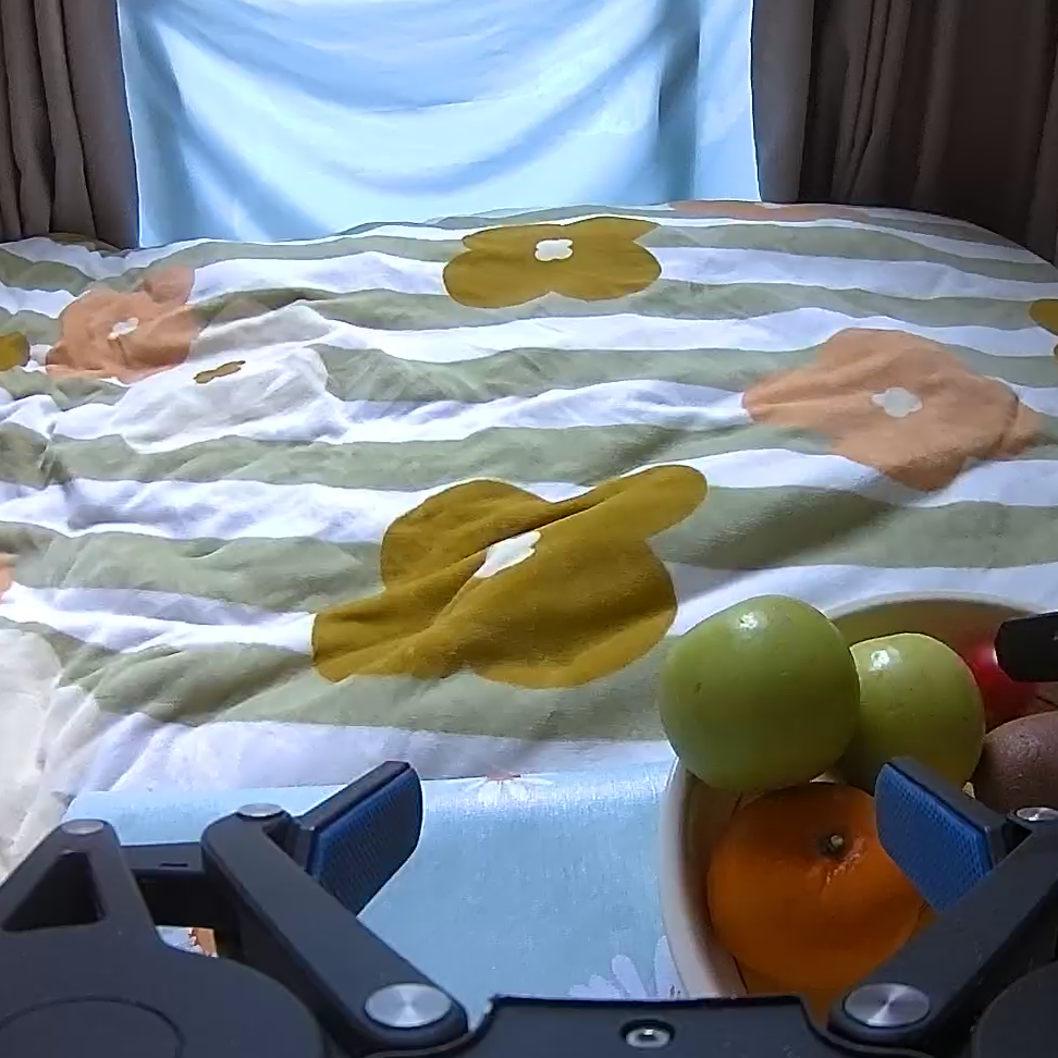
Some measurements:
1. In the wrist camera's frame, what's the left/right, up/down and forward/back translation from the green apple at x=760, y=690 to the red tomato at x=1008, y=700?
right: 9 centimetres, down: 1 centimetre, forward: 5 centimetres
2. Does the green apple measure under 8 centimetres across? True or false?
true
